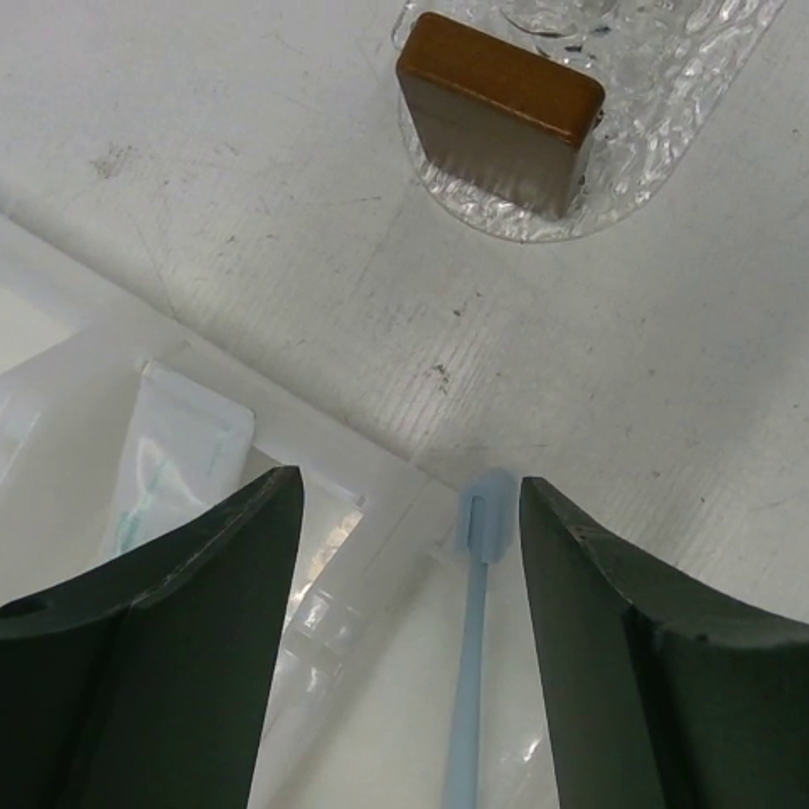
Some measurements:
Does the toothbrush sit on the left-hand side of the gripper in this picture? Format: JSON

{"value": false}

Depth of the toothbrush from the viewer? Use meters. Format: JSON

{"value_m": 0.216}

